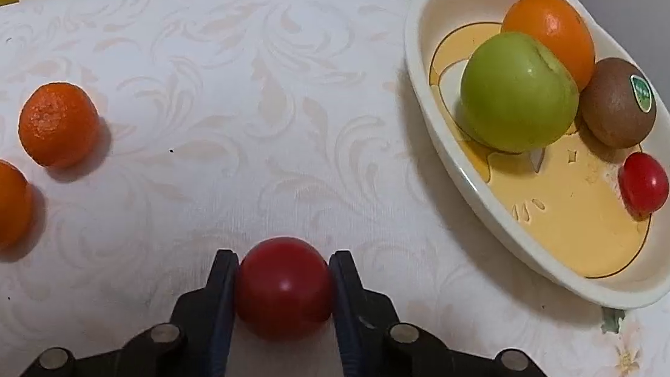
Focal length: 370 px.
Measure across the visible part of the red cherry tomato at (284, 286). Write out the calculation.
True span ≈ 3.2 cm
Endpoints: (282, 341), (287, 236)
Span in pixels = sqrt((287 - 282)^2 + (341 - 236)^2) = 105 px
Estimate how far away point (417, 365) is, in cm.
6.5
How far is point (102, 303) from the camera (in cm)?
11.8
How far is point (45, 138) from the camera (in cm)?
12.4
